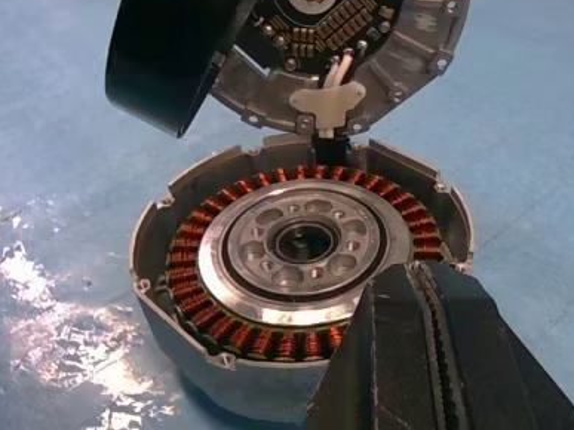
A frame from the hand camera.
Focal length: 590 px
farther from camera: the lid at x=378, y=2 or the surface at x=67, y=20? It would be the surface at x=67, y=20.
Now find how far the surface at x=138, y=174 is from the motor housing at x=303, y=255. Close to 4.3 inches.
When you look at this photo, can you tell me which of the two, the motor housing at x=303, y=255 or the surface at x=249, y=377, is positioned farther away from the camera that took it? The motor housing at x=303, y=255 is deeper.
